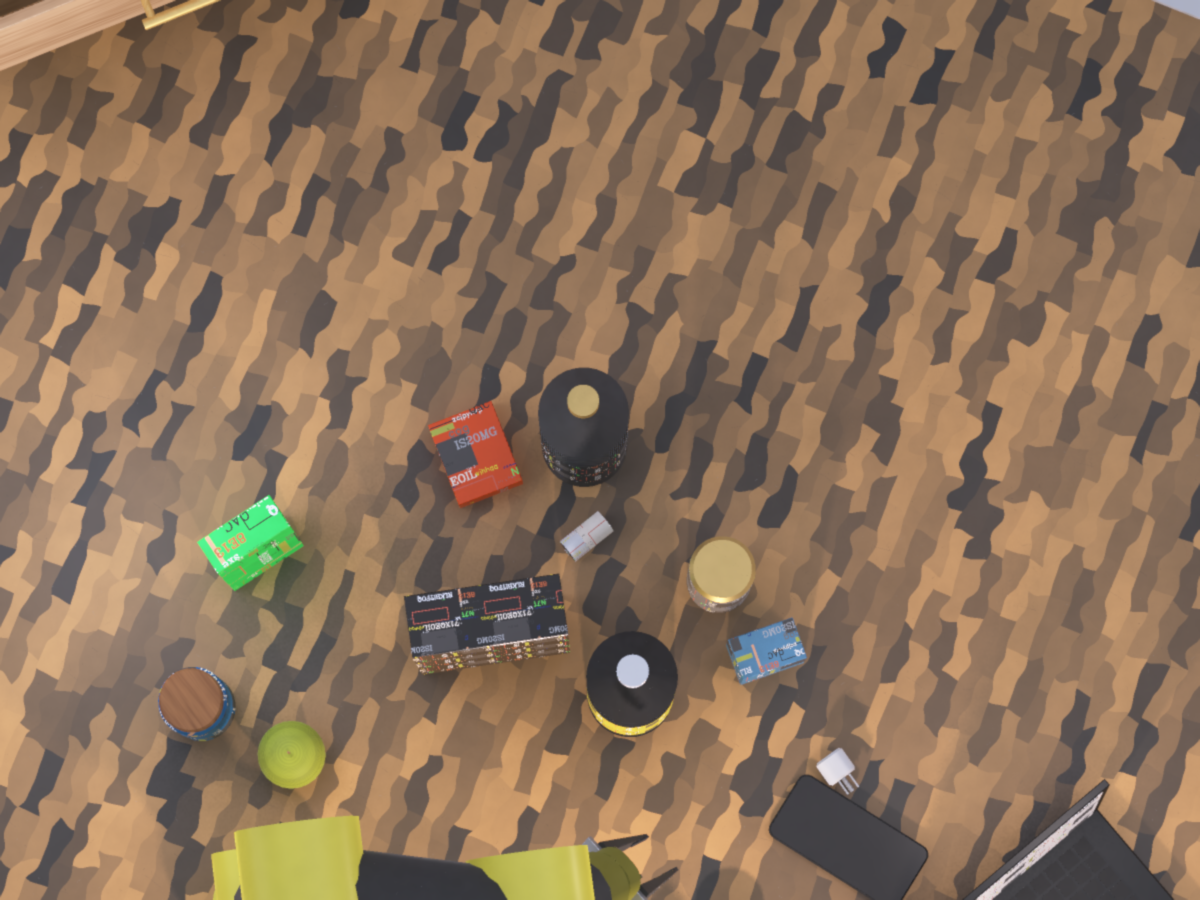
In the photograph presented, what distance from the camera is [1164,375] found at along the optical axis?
12.985 feet

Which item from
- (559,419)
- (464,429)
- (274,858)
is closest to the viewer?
(274,858)

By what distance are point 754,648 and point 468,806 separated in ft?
1.098

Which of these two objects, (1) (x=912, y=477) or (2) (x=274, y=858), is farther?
(1) (x=912, y=477)

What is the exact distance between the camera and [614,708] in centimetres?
366.4

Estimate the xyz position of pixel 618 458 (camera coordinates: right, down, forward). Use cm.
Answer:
(1.9, 0.9, 384.7)

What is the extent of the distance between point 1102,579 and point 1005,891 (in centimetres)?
33.4

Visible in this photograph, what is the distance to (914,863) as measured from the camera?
12.740ft

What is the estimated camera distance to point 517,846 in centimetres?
389.4

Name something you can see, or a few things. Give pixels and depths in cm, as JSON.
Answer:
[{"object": "charger", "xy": [837, 769], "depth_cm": 387.8}, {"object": "bottle", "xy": [583, 426], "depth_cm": 367.1}]

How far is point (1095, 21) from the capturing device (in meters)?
4.008

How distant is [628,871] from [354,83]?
0.949 metres

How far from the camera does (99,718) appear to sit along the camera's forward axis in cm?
391.1

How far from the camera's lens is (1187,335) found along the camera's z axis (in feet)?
13.004

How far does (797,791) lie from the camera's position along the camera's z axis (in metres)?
3.893

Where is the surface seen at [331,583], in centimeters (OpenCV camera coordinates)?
(-27.4, 13.6, 392.9)

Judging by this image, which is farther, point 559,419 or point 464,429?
point 464,429

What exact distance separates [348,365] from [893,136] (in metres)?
0.613
